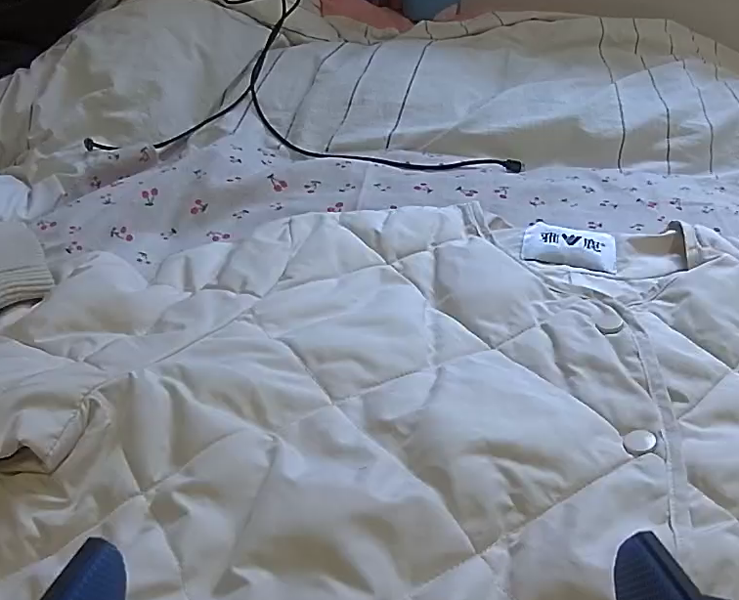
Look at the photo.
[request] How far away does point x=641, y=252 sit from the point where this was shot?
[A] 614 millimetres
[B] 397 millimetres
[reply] [B]
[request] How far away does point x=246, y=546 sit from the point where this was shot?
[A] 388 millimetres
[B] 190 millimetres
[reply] [B]
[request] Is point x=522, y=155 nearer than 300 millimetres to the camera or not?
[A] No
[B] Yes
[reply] [A]
